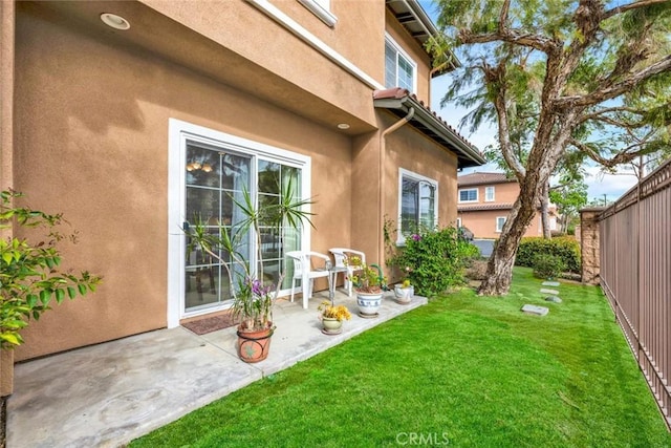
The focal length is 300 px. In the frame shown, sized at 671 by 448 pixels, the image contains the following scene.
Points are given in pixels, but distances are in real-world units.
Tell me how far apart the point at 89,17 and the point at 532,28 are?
7.18 metres

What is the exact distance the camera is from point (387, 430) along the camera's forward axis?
237 centimetres

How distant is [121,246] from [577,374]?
18.1ft

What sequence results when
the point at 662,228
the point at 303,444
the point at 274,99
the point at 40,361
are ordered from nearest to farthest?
the point at 303,444 < the point at 662,228 < the point at 40,361 < the point at 274,99

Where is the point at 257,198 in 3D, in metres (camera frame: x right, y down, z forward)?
(-1.34, -0.43, 5.18)

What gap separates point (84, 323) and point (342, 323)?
122 inches

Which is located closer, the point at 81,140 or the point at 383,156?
the point at 81,140

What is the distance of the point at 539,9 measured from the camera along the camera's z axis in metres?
5.64

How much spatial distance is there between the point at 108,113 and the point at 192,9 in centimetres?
157

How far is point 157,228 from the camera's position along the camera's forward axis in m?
4.02

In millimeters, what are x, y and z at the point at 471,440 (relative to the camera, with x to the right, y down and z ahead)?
(1030, 1639, 2295)

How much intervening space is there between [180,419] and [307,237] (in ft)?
12.8

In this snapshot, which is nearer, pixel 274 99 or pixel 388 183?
pixel 274 99

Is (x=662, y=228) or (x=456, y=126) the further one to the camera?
(x=456, y=126)

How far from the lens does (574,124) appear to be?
6.44 meters

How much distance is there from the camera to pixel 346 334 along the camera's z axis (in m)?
4.23

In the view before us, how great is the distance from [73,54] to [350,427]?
478cm

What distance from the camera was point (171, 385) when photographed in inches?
109

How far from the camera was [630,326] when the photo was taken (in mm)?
3947

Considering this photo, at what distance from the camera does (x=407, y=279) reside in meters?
6.62

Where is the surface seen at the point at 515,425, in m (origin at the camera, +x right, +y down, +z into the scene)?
(1.46, 1.64, 2.46)

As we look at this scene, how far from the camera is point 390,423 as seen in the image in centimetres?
246

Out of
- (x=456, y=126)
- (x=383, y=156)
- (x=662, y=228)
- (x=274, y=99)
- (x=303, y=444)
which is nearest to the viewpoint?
(x=303, y=444)
